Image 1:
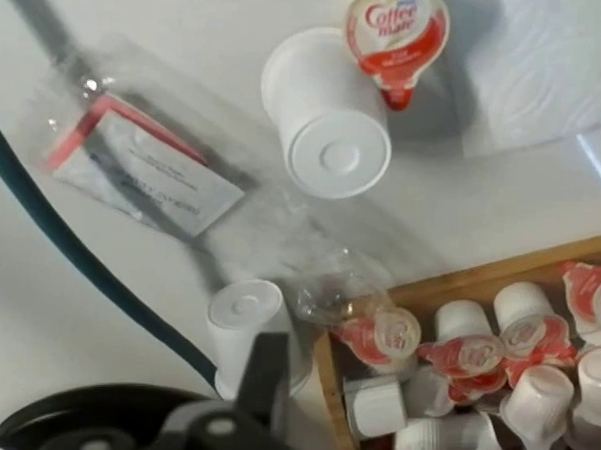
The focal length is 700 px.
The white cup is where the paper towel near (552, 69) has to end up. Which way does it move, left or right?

left

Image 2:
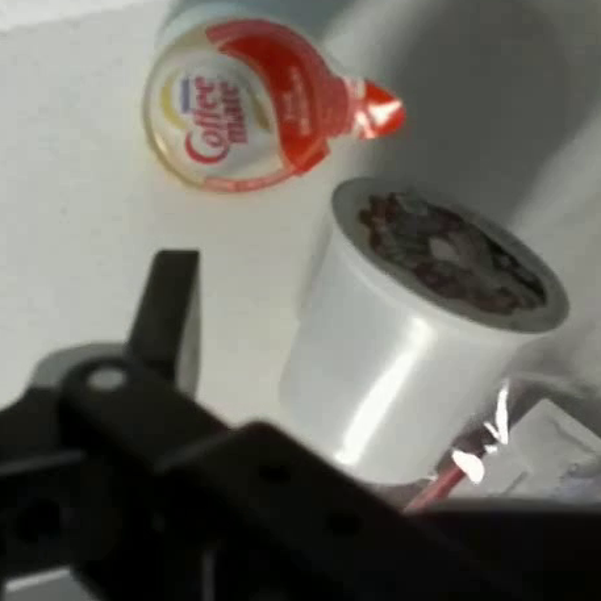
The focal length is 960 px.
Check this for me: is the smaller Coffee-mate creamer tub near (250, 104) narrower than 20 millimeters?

No

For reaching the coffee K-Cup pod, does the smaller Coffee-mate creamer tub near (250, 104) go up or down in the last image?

down

